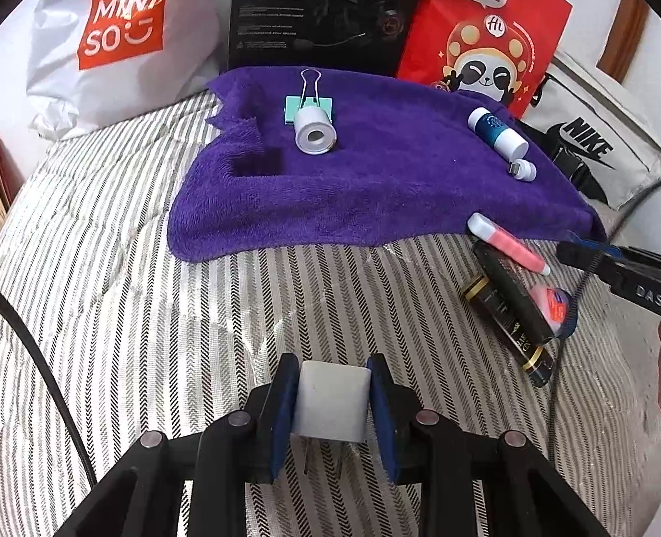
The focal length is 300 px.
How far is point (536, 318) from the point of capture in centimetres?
13.8

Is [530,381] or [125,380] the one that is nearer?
[125,380]

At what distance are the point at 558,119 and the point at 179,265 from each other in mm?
538

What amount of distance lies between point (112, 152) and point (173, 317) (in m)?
0.193

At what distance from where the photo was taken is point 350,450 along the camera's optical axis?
0.348 feet

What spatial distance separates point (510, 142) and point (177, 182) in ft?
1.074

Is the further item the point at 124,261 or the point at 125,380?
the point at 124,261

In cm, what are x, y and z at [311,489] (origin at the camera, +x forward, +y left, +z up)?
(9.4, 0.8, -8.8)

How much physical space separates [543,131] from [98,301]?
1.913ft

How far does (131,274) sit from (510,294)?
0.219m

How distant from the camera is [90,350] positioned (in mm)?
108

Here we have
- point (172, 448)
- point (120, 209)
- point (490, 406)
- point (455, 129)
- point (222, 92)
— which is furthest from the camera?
point (455, 129)

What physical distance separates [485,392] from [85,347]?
0.209 meters

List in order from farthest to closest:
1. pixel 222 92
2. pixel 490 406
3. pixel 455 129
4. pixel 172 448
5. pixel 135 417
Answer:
pixel 455 129 → pixel 222 92 → pixel 490 406 → pixel 135 417 → pixel 172 448

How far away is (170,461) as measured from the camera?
0.058 m

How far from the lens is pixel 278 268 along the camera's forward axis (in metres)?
0.154

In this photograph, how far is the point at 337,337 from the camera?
5.38 inches

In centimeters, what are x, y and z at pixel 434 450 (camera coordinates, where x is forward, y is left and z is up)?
(5.9, -2.6, -4.4)

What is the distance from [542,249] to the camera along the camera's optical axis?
0.208 metres

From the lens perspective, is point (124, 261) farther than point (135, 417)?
Yes

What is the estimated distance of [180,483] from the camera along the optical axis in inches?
2.26

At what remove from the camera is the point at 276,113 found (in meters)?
0.240

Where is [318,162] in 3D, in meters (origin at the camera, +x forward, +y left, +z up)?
(0.206, 0.009, 0.078)
